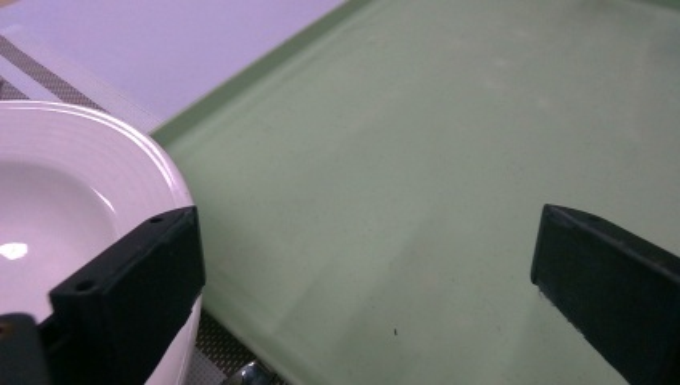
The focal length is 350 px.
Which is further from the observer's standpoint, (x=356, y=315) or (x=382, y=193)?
(x=382, y=193)

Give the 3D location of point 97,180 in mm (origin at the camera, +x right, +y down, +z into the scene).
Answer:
(-105, -5, 149)

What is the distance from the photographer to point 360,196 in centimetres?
18.1

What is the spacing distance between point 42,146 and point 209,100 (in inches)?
3.42

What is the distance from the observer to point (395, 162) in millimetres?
195

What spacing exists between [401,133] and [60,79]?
23.8 centimetres

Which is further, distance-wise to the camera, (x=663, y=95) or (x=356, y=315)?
(x=663, y=95)

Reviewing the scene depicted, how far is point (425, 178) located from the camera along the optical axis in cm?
18.9

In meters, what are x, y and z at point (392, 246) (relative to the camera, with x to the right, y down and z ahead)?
(0.024, 0.025, 0.163)

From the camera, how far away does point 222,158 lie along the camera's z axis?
19.6cm

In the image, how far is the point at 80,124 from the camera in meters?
0.158

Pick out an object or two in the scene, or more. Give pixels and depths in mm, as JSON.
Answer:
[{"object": "tray", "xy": [385, 161], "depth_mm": 196}]

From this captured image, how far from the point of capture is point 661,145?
208mm

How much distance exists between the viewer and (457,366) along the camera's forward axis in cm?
13.2

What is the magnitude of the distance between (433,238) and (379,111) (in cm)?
9.5

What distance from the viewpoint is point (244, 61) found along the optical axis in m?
0.256

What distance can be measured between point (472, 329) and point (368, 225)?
0.064m
